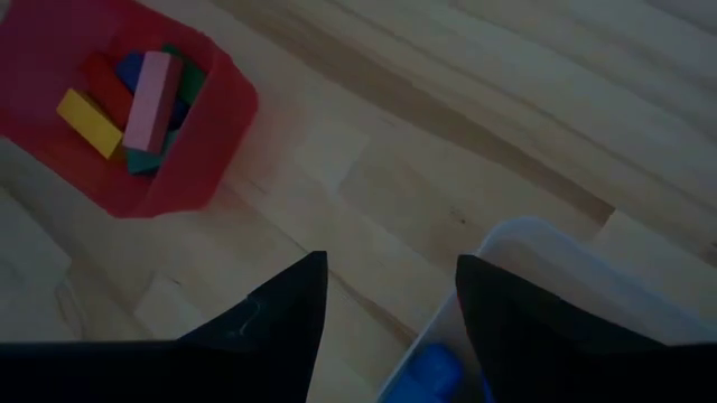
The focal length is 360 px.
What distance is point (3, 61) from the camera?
272mm

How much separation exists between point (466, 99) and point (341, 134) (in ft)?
0.29

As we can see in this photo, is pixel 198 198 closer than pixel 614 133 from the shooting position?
No

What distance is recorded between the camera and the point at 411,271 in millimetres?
243

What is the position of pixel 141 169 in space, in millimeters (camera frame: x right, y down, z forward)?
(-172, -27, 283)

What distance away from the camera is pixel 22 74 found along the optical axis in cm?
28.3

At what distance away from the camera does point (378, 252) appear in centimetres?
25.0

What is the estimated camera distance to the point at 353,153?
260 millimetres

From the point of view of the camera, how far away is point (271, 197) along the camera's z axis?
27.3 centimetres

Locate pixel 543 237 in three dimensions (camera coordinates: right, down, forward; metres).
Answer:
(0.113, 0.021, 0.225)

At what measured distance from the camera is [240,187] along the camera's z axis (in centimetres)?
28.0

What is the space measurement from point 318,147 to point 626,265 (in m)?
0.21

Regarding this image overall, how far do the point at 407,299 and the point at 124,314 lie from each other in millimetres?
234

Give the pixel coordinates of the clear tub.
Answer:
[583, 274]

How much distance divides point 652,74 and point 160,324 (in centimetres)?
38.5

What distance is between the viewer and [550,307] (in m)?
0.07

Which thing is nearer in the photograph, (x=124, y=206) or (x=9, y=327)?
(x=124, y=206)

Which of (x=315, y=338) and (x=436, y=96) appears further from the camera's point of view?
(x=436, y=96)
